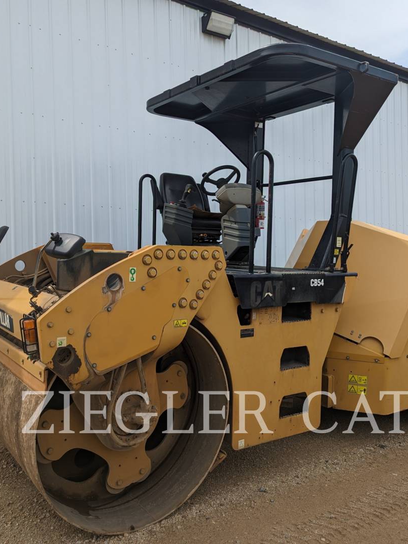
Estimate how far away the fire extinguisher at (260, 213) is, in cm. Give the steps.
Opposite edges: (261, 196), (260, 229)
True size ≈ 23.4 cm
Size in the image = sqrt((261 - 260)^2 + (229 - 196)^2) = 33 px
Focal length ≈ 510 px
Distance = focal length * true size / size in the image = 510 * 23.4 / 33 = 361.6 cm
